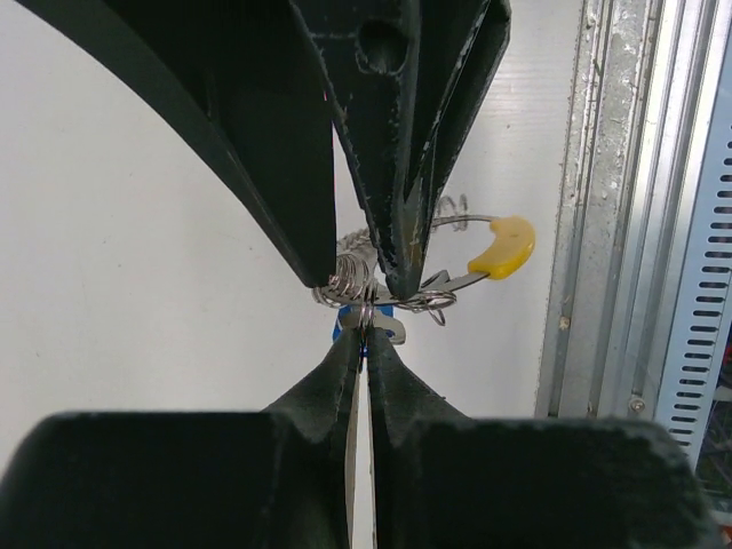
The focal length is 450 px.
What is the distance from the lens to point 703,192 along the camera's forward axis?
1.009 feet

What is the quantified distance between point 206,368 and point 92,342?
0.14 metres

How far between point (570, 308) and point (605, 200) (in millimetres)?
85

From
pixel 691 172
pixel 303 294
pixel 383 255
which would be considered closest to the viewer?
pixel 383 255

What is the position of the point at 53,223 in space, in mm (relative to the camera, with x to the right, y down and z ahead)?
(-313, -55, 443)

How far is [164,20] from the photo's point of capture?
0.08 metres

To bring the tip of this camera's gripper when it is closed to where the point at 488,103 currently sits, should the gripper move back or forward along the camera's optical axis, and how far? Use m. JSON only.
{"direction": "forward", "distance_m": 0.174}

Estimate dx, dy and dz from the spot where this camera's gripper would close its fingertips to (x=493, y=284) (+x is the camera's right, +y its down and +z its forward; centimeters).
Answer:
(10.1, -1.4, 20.7)

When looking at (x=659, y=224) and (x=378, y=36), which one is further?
(x=659, y=224)

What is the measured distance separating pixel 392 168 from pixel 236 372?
38.8 cm

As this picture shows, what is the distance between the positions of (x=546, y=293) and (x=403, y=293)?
259mm

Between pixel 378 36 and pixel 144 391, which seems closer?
pixel 378 36

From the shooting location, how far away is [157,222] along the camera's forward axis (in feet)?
1.36

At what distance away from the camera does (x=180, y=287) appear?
0.43 meters

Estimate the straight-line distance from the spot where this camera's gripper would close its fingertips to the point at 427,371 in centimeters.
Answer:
25.2

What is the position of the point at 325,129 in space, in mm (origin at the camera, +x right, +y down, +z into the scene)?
(-12, -44, 132)

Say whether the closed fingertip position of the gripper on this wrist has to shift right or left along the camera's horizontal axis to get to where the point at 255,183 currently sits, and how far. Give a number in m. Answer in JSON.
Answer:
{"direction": "left", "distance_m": 0.026}

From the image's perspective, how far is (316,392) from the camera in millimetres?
87

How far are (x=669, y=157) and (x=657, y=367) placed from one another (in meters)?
0.16

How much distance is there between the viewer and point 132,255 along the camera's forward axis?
0.43 meters

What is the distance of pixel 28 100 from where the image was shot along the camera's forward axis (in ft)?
1.36

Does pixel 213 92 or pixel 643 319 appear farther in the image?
pixel 643 319

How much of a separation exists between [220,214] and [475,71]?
12.73 inches

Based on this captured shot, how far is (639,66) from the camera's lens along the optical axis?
0.977 feet

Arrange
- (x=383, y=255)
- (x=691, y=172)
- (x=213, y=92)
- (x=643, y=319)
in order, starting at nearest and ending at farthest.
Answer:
(x=213, y=92)
(x=383, y=255)
(x=691, y=172)
(x=643, y=319)

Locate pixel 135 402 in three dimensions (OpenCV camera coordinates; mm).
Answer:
(-248, 132, 477)

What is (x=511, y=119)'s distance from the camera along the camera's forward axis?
32.3 centimetres
